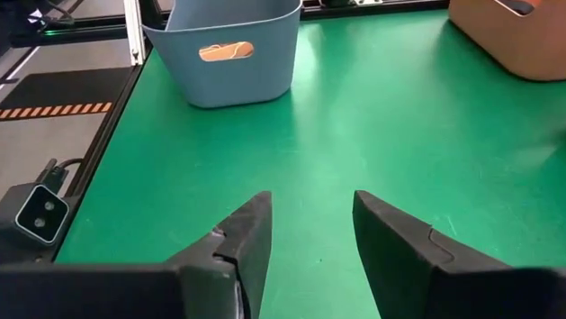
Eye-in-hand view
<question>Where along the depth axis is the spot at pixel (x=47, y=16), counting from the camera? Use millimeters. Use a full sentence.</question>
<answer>From the lens, the spot at pixel (x=47, y=16) is about 559 millimeters away.</answer>
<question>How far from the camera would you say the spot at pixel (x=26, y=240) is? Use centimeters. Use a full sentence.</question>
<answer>The depth of the spot at pixel (x=26, y=240) is 25.1 centimeters.</answer>
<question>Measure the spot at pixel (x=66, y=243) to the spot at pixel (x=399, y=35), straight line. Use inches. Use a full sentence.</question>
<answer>The direct distance between the spot at pixel (x=66, y=243) and the spot at pixel (x=399, y=35) works out to 22.0 inches.</answer>
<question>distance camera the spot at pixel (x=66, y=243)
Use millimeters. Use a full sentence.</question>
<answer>The estimated depth of the spot at pixel (x=66, y=243) from the camera is 279 millimeters.</answer>
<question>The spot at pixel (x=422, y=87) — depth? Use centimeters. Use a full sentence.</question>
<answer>The estimated depth of the spot at pixel (x=422, y=87) from the camera is 40.9 centimeters.</answer>
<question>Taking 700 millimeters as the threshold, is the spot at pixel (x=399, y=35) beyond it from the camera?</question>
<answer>no</answer>
